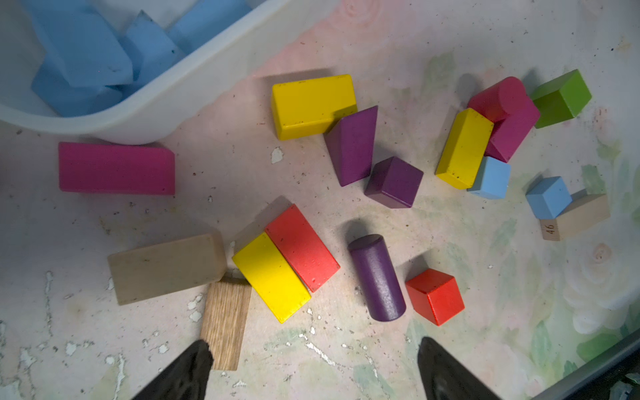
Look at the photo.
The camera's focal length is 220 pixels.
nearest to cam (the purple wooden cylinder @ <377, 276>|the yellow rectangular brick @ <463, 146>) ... the purple wooden cylinder
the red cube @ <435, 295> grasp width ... 4.2 centimetres
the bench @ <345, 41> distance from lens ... 18.6 centimetres
